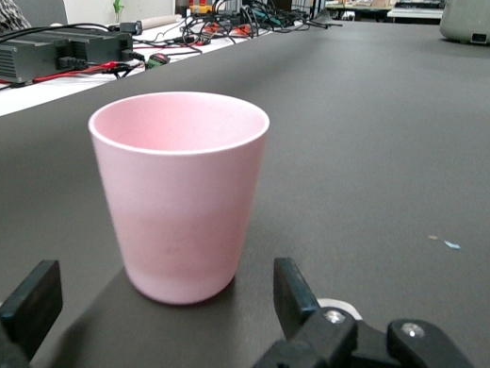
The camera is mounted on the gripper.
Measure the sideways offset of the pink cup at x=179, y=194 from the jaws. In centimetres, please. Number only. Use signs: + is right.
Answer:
+0.6
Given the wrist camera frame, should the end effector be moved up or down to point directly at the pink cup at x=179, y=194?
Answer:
up
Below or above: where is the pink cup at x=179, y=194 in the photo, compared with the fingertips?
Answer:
above
